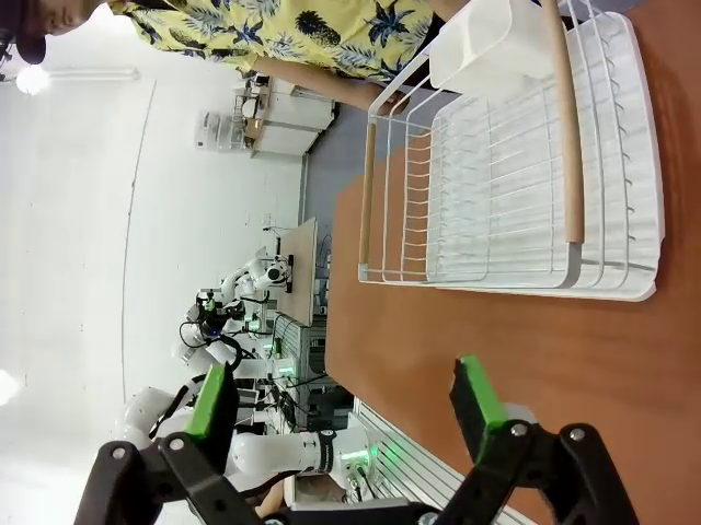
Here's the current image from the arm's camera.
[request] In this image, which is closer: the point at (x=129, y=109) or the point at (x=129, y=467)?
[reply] point at (x=129, y=467)
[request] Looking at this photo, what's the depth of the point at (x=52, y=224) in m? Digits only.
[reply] 4.33
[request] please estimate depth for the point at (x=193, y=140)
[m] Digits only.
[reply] 5.05
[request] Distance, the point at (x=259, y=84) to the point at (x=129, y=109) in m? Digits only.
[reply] 1.96
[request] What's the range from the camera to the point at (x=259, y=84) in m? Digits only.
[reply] 4.54
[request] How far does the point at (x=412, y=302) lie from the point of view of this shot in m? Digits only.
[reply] 0.77
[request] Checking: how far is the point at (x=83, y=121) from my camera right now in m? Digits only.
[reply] 4.40
